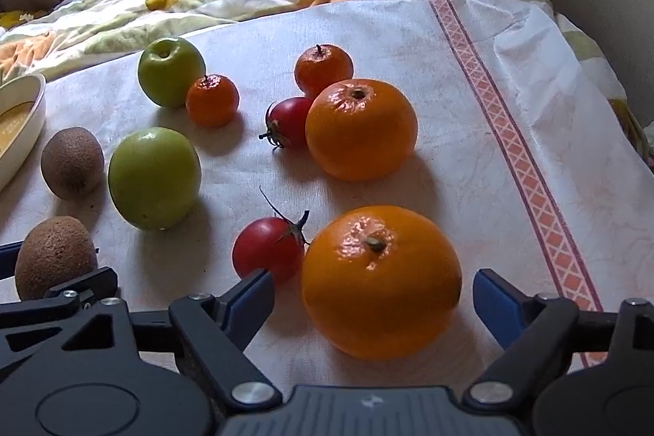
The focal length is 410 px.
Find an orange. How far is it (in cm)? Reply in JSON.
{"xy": [381, 273], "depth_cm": 13.2}
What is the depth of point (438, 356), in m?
0.158
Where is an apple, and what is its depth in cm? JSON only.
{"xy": [169, 64], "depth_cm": 25.8}
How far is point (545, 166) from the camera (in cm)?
21.6
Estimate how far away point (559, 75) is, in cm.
21.5
